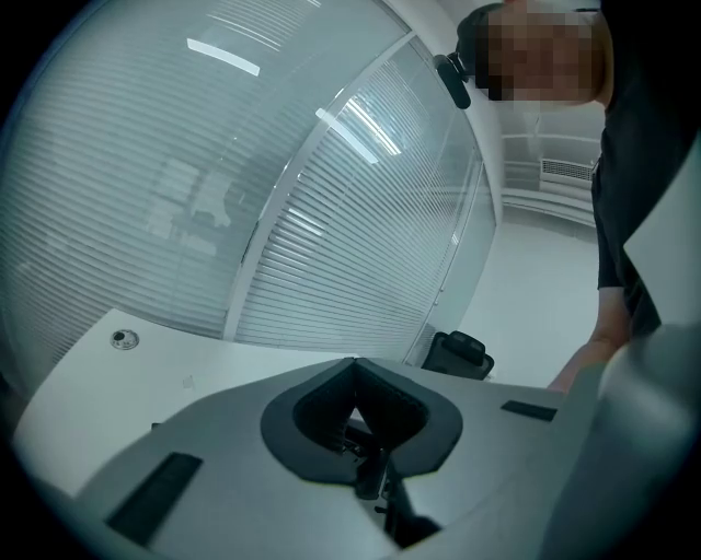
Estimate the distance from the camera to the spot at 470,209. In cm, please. 94.2 cm
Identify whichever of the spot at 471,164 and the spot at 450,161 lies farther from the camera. the spot at 471,164
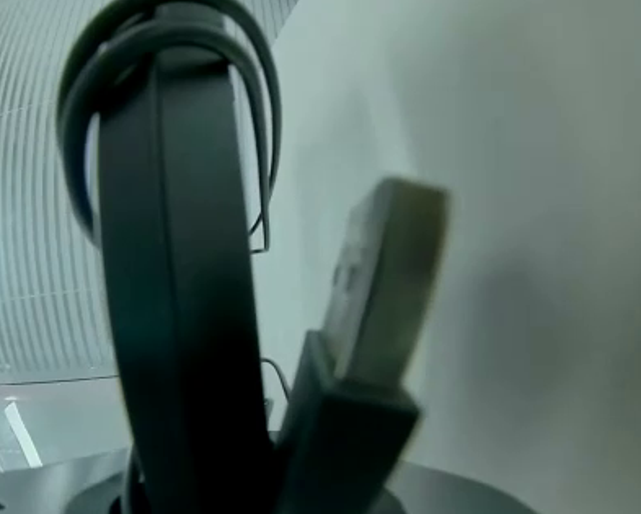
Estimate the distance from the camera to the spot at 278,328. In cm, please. 34.1 cm
